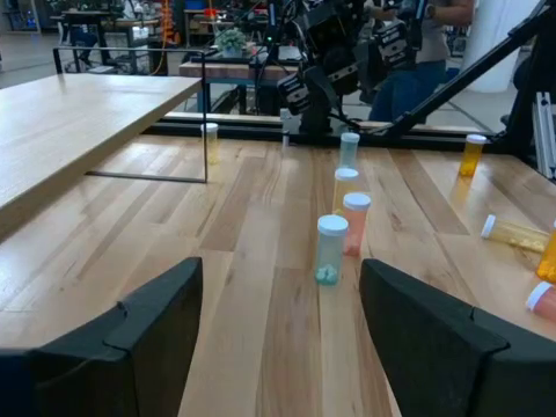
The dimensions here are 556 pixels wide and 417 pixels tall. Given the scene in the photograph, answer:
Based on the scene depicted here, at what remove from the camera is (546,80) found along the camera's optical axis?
0.65m

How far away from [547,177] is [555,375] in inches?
27.24

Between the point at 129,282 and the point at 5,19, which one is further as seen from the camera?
the point at 5,19

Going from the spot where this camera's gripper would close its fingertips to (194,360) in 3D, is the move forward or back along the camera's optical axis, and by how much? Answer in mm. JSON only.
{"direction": "forward", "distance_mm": 166}

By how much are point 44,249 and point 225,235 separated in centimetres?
19.2

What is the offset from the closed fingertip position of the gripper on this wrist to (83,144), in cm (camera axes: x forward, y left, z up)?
(13.4, 13.4, 6.3)

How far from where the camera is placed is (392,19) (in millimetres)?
565

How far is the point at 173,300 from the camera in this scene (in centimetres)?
7.5

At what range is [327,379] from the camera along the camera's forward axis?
0.27m

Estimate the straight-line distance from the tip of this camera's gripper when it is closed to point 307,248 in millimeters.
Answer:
303

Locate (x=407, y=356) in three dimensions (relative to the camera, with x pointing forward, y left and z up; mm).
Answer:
(84, -28, -33)

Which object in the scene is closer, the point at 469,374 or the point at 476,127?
the point at 469,374

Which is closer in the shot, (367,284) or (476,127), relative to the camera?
(367,284)

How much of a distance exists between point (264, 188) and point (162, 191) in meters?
0.14

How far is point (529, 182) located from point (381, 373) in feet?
1.55

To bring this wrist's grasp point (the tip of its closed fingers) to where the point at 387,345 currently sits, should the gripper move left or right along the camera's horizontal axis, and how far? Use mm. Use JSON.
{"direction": "right", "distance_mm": 23}

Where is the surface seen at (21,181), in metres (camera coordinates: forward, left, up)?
(0.188, 0.135, 0.014)

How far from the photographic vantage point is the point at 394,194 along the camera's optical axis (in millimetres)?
542

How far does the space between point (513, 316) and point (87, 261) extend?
40.2cm

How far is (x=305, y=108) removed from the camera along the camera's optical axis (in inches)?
27.62

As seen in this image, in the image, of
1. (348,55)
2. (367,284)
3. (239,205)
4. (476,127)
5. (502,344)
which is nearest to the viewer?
(502,344)

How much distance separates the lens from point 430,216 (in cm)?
48.6

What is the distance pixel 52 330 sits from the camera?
287 mm

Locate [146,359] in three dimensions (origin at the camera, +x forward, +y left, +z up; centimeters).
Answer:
(6.0, 2.2, -2.5)

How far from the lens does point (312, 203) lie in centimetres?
50.6

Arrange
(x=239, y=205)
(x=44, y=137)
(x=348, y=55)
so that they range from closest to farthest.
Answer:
(x=44, y=137) → (x=239, y=205) → (x=348, y=55)

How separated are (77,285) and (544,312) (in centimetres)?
41.5
